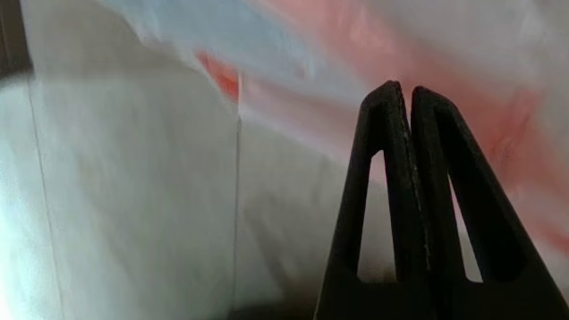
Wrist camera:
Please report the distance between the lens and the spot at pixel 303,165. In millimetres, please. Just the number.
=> 576
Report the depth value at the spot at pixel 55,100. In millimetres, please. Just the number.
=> 750
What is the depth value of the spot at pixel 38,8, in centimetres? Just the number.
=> 69.5
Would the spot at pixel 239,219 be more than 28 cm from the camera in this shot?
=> yes
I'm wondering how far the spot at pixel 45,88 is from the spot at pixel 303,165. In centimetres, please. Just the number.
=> 37.2
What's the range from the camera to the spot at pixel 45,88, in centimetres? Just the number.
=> 75.2
